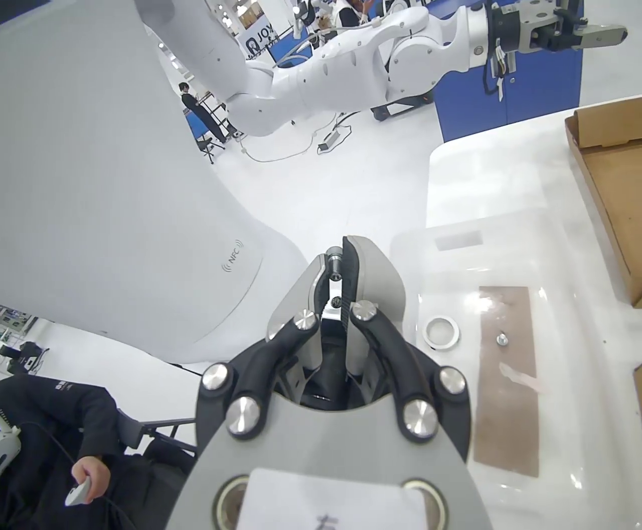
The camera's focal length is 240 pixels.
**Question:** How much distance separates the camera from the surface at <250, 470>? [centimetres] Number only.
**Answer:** 4.9

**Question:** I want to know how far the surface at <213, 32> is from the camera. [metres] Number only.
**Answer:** 0.314

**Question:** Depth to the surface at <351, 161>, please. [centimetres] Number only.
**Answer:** 226.2

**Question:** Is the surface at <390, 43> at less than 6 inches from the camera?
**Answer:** nope

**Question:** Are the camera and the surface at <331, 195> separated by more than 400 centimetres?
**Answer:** nope

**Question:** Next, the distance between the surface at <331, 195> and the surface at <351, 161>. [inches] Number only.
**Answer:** 18.1

